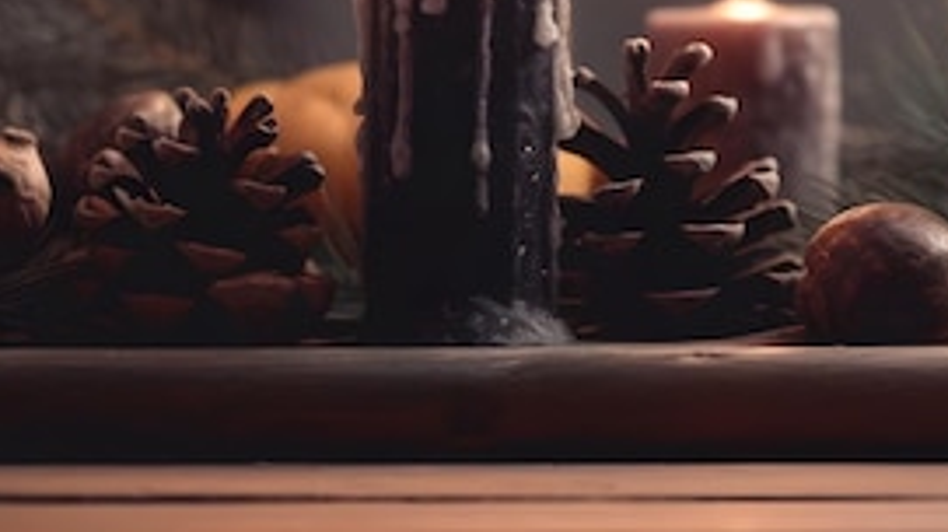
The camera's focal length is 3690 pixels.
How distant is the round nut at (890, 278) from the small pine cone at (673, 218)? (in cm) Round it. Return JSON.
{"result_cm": 8}
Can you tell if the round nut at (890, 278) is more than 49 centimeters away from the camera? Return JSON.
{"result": true}
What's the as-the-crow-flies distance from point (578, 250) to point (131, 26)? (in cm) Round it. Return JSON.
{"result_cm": 43}
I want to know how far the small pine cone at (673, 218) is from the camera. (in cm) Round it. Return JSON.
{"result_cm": 99}
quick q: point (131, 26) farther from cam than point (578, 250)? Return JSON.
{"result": true}
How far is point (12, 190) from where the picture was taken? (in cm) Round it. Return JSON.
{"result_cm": 102}
